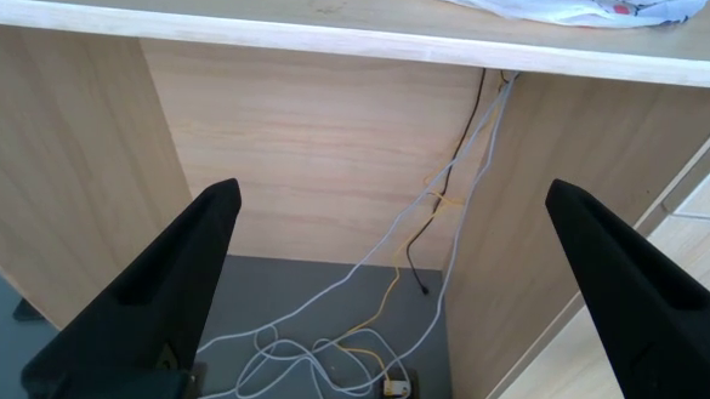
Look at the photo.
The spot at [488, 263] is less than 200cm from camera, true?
Yes
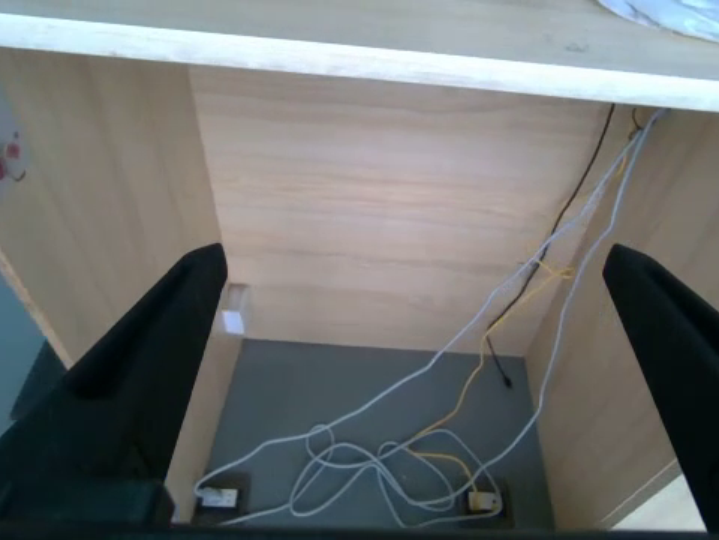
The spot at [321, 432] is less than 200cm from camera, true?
Yes
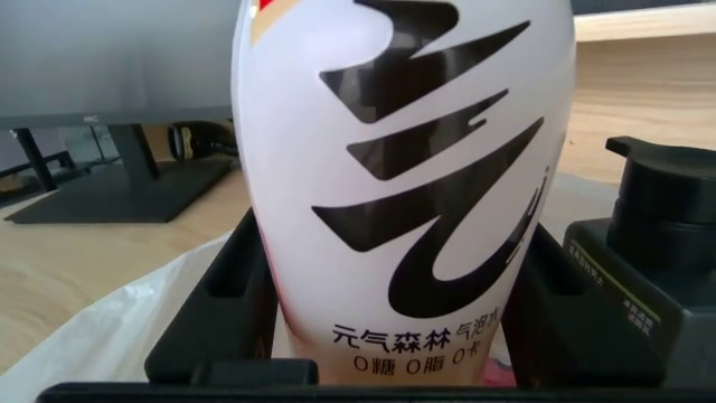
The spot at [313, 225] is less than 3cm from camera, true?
No
